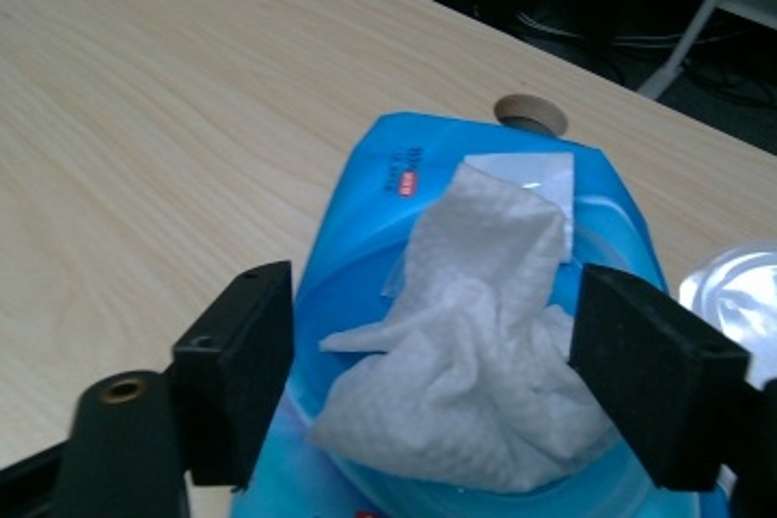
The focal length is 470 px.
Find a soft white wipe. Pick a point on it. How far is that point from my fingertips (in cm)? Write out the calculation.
Where the fingertips would meet: pixel (425, 286), depth ≈ 11.2 cm
Soft white wipe: pixel (467, 411), depth ≈ 10.6 cm
Ahead = object depth - fingertip depth = 10.6 - 11.2 = -0.6 cm
Right of the fingertips ≈ 0.9 cm
Down from the fingertips ≈ 2.8 cm
Straight-line distance = √(ahead² + right² + down²) = √((-0.6)² + 0.9² + 2.8²) = 3.0 cm
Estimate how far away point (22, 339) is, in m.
0.188
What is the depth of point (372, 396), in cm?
10.3
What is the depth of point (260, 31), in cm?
34.4
